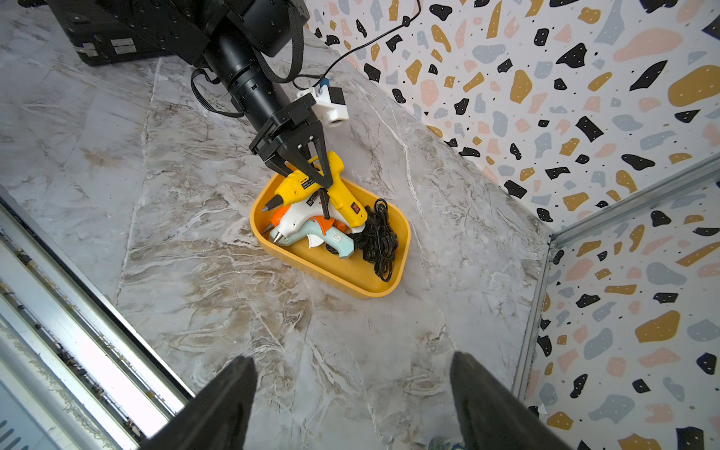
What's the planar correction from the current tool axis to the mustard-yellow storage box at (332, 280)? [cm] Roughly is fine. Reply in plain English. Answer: The in-plane displacement from the gripper axis to the mustard-yellow storage box at (332, 280) amounts to 4 cm left and 15 cm down.
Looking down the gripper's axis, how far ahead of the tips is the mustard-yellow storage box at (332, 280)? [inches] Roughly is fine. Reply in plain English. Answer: To be level with the mustard-yellow storage box at (332, 280), the gripper must still advance 10 in.
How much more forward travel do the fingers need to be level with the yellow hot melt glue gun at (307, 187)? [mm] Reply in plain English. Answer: The fingertips would come level with the yellow hot melt glue gun at (307, 187) after a forward move of 264 mm.
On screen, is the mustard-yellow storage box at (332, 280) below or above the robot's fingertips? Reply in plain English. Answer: The mustard-yellow storage box at (332, 280) appears above the robot's fingertips in the camera image.
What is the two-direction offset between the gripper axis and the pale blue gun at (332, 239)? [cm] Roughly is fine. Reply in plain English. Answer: To center the pale blue gun at (332, 239) on the tool axis, the gripper moves 4 cm left and 11 cm down.
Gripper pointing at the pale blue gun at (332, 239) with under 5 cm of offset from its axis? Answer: No.
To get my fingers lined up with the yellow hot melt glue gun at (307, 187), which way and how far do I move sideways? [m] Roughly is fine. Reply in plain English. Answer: The sideways correction needed to align the end effector with the yellow hot melt glue gun at (307, 187) is 0.07 m left.
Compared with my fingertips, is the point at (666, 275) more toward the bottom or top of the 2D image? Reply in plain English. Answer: The point at (666, 275) is closer to the top edge than the fingertips.
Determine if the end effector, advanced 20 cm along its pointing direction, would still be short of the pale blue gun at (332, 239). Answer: Yes.
